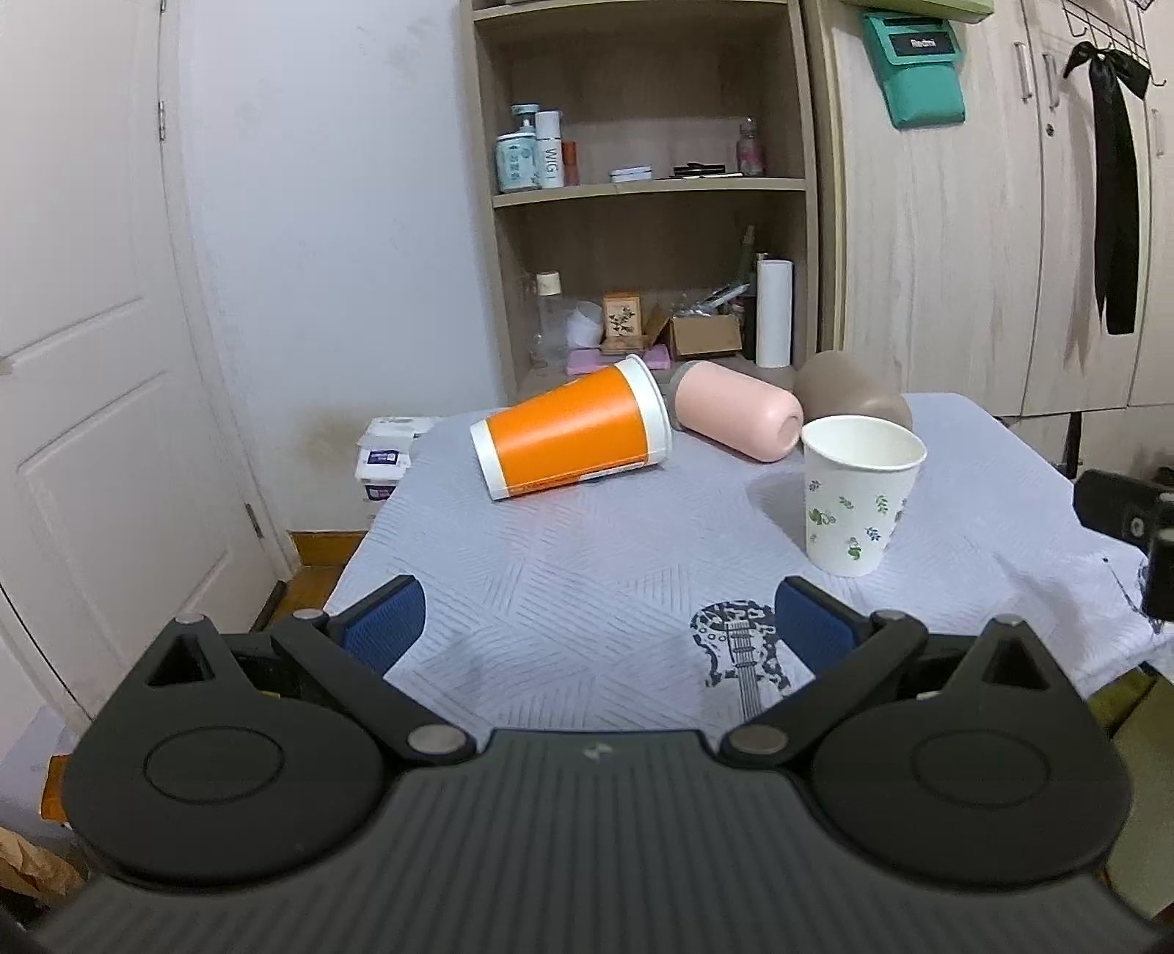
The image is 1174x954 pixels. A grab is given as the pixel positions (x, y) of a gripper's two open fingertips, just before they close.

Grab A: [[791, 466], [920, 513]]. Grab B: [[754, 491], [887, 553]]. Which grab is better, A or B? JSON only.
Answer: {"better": "A", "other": "slips"}

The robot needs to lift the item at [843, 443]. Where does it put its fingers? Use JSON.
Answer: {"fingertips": [[787, 473], [927, 497]]}

